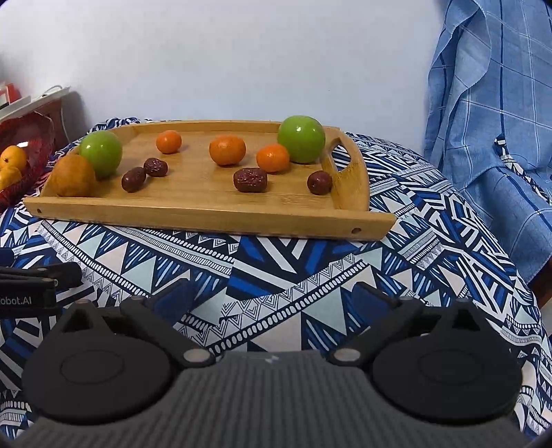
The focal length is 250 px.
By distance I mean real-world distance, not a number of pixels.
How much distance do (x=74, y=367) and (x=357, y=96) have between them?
608mm

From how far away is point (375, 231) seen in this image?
19.0cm

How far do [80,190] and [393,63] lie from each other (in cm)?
60.5

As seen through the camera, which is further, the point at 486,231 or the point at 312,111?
the point at 312,111

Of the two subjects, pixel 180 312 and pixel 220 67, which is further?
pixel 220 67

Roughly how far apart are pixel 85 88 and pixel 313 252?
2.414 feet

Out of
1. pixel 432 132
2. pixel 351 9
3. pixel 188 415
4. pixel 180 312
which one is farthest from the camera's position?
pixel 432 132

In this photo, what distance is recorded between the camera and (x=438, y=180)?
1.171 feet

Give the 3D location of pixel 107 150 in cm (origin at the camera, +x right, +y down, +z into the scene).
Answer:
(-18.2, -7.7, 23.6)

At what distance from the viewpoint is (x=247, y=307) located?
0.151 meters

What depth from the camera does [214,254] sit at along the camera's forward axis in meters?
0.184

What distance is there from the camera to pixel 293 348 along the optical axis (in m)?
0.131

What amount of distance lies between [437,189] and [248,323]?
331 millimetres

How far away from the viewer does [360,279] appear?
17.3 centimetres

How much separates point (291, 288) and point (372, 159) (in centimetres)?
28.2

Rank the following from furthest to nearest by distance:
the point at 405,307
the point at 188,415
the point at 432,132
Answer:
the point at 432,132 → the point at 405,307 → the point at 188,415

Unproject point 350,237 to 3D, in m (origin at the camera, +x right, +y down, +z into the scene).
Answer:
(0.062, 0.014, 0.196)

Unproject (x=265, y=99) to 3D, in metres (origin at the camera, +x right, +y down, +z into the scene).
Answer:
(-0.015, -0.267, 0.527)

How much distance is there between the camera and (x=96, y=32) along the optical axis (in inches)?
15.99

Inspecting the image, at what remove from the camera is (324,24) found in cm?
41.5

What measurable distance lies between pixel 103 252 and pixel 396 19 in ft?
2.125

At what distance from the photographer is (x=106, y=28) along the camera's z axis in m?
0.405

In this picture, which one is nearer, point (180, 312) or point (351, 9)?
point (180, 312)
